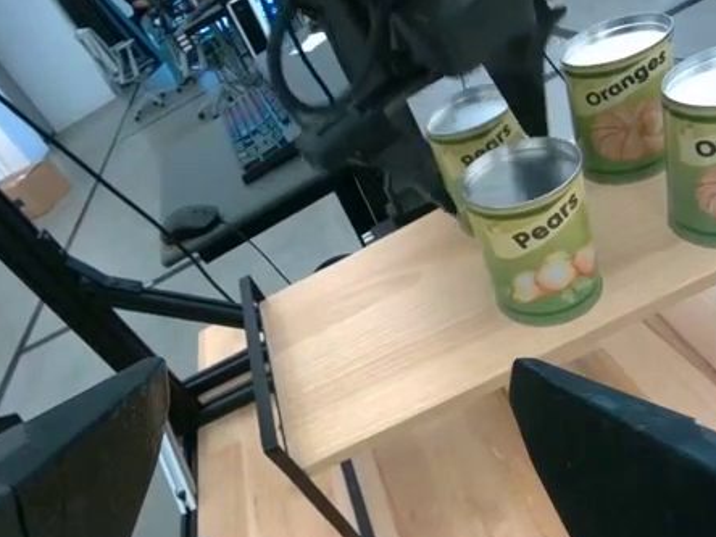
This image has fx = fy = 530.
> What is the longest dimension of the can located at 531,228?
0.118 metres
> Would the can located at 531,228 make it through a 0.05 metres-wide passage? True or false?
false
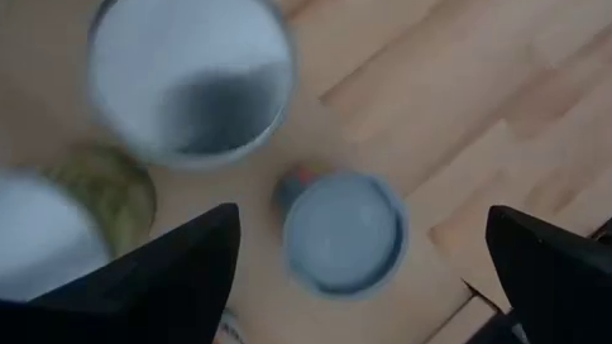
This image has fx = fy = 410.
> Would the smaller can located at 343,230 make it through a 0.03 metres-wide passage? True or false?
false
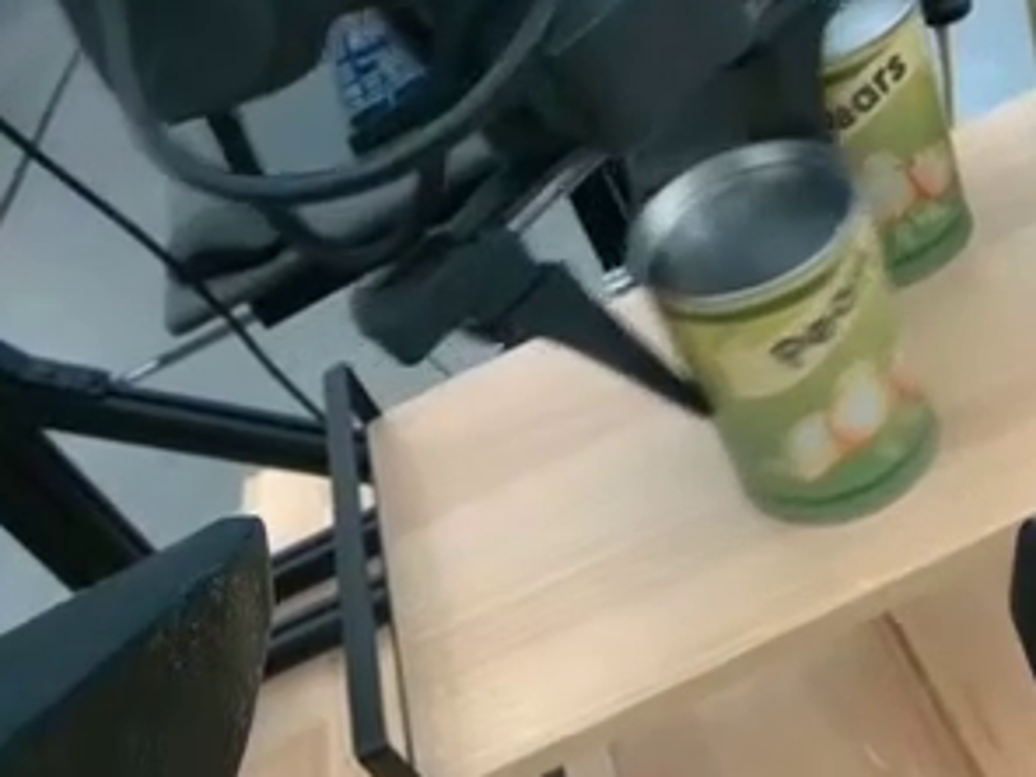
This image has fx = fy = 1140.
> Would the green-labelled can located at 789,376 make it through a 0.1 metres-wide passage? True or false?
true
